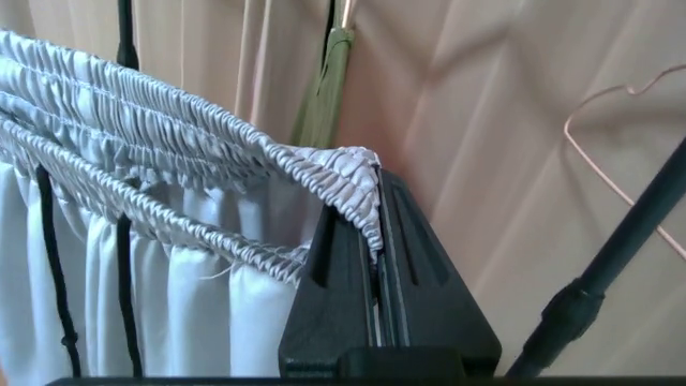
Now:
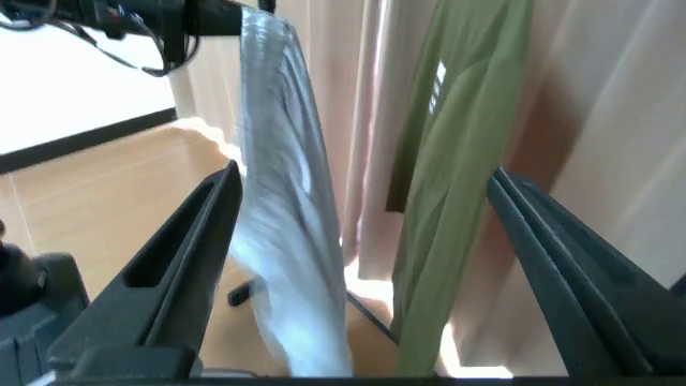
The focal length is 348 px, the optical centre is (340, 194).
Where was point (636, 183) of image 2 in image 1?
[472, 271]
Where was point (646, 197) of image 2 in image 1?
[481, 284]
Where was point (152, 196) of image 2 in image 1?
out of view
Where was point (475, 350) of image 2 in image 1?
out of view
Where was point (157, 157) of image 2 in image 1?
out of view
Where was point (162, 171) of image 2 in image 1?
out of view
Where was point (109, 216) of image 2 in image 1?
out of view
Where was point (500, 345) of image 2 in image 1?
out of view
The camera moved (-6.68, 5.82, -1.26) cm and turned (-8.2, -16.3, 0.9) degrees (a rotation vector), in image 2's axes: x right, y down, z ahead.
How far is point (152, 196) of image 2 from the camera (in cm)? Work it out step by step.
Same point in image 1: out of view, so can't triangulate
Depth ~ 135.0 cm
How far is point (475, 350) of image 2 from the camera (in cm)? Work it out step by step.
Same point in image 1: out of view, so can't triangulate
Depth ~ 86.3 cm
